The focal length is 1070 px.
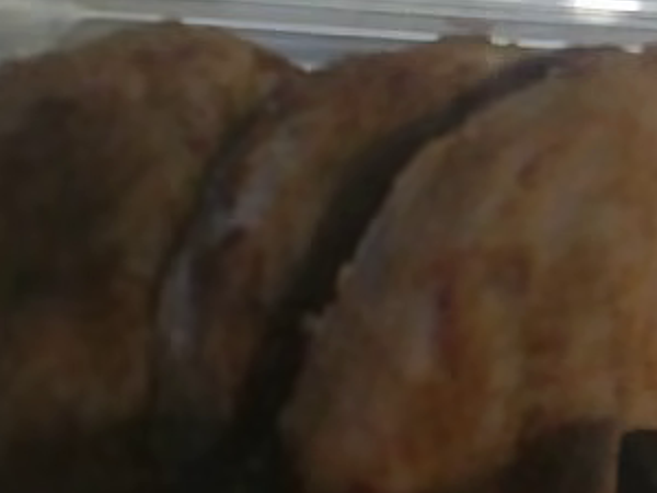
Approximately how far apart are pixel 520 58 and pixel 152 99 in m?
0.045

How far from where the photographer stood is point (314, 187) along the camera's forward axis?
12.1 centimetres

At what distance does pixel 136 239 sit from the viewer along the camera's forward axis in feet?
0.399

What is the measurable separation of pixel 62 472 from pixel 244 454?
0.024 meters

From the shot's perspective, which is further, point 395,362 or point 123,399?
point 123,399

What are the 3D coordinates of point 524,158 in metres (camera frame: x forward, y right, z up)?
(0.104, 0.019, 0.009)

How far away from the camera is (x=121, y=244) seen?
12.1 cm

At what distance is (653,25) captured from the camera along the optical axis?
0.173 m

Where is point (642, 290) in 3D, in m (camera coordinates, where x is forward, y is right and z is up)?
(0.115, 0.035, -0.005)

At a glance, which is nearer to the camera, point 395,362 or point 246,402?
point 395,362

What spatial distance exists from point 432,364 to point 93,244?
1.57 inches

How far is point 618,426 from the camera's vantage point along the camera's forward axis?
0.389ft

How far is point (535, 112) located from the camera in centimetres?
10.7

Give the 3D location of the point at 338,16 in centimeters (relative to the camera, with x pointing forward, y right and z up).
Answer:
(16.9, 0.2, 3.6)

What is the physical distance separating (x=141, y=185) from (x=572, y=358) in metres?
0.051

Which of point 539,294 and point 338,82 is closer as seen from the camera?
point 539,294

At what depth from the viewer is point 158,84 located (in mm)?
120

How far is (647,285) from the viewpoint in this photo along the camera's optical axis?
115mm

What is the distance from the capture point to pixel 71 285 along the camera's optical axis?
4.62 inches
